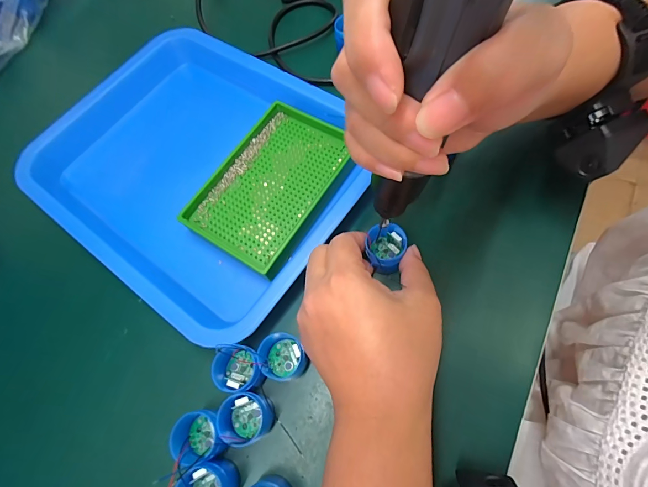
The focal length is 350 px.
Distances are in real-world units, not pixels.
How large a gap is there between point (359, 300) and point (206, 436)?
14.3 centimetres

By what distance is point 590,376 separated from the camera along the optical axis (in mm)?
219

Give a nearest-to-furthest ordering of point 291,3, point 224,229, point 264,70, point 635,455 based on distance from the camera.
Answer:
1. point 635,455
2. point 224,229
3. point 264,70
4. point 291,3

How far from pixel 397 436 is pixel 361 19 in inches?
7.11

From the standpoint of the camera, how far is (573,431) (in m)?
0.20

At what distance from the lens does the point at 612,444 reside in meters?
0.17

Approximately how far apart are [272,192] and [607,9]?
23.6cm

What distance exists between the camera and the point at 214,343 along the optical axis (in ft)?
0.75

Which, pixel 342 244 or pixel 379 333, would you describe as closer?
pixel 379 333

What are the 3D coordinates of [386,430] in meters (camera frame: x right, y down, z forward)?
(0.031, 0.094, 0.173)

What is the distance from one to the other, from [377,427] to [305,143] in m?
0.23

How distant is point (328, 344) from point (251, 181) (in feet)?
0.52

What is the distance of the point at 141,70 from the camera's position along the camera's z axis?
13.99 inches

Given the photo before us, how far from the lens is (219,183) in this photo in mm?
291

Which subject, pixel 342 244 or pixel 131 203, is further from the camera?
pixel 131 203

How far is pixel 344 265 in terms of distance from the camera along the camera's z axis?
0.645 feet

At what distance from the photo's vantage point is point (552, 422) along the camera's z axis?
0.22 m

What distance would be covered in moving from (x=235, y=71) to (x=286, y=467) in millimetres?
346

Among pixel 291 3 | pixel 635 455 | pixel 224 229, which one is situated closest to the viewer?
pixel 635 455

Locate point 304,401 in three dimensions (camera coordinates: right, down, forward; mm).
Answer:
(-13, 108, 238)

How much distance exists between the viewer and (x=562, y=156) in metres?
0.23

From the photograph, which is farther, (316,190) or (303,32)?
(303,32)

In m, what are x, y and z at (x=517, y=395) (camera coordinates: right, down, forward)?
(0.127, 0.100, 0.225)
